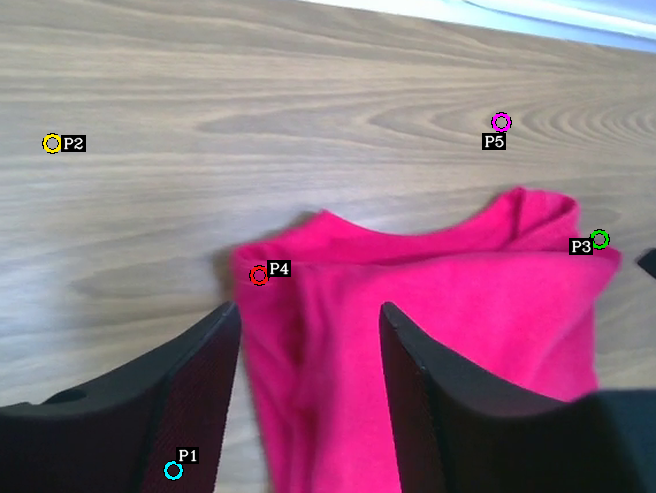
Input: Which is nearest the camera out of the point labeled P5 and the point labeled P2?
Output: the point labeled P2
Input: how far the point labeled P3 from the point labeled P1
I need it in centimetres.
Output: about 36.4 cm
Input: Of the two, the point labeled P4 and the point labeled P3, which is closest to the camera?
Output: the point labeled P4
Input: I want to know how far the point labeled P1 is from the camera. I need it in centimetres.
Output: about 8.3 cm
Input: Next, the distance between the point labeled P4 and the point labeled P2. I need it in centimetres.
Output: about 10.5 cm
